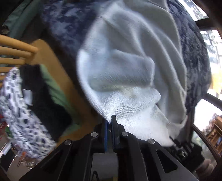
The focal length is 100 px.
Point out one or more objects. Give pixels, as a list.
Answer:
- wooden slatted chair [16,53]
- black garment [41,103]

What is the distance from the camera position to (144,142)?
69 mm

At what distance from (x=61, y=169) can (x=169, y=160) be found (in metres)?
0.068

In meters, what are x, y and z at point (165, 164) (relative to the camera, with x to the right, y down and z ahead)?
(0.035, 0.047, 0.048)

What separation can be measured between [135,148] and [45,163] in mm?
61

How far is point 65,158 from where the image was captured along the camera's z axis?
5.1 centimetres

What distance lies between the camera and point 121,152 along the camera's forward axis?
0.068 meters

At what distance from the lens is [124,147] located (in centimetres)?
6.7

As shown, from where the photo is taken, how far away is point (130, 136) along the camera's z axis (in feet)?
0.244

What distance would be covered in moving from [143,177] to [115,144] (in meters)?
0.036

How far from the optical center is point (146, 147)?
65mm

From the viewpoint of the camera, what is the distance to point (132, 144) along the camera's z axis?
0.210 ft

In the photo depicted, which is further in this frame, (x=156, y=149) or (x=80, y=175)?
(x=156, y=149)

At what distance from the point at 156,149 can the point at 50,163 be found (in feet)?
0.239

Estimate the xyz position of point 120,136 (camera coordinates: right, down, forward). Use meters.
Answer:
(0.006, 0.033, 0.078)

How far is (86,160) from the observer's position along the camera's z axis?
4.9 centimetres
